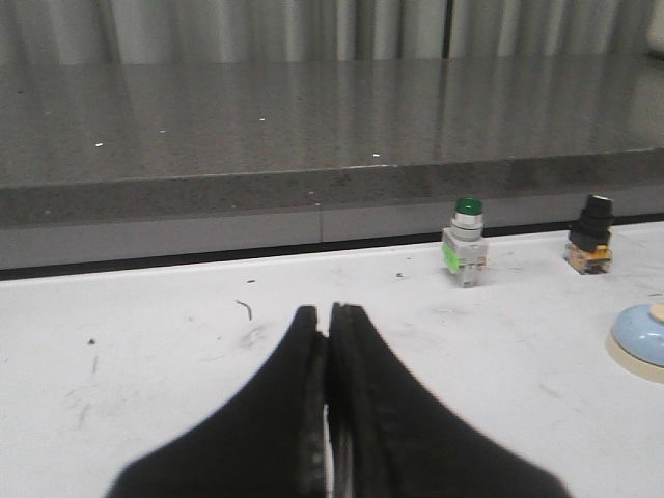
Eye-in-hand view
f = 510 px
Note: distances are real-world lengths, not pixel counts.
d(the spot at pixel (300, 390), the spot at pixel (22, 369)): 39 cm
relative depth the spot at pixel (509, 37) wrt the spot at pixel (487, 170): 60 cm
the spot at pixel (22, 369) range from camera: 38 cm
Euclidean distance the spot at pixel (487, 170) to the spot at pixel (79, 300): 42 cm
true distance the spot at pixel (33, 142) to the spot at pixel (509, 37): 98 cm
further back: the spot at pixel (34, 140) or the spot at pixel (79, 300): the spot at pixel (34, 140)
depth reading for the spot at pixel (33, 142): 57 cm
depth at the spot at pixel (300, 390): 8 cm
